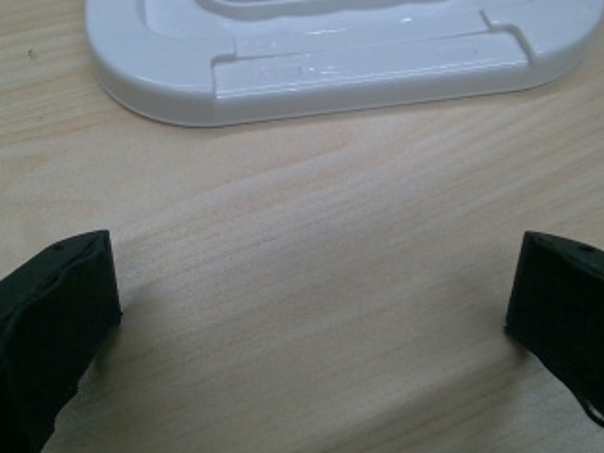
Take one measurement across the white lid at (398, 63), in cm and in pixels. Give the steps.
True span ≈ 14.5 cm
Opposite edges: (97, 63), (576, 63)
Span in the image = 576 - 97 = 479 px
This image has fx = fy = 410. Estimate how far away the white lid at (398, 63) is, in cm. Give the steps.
Distance = focal length × true span / span in the image = 410 × 14.5 / 479 = 12.4 cm
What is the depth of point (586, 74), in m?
0.131
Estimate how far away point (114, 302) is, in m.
0.089
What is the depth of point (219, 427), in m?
0.087
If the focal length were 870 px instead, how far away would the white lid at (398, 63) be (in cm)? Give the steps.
Distance = focal length × true span / span in the image = 870 × 14.5 / 479 = 26.3 cm
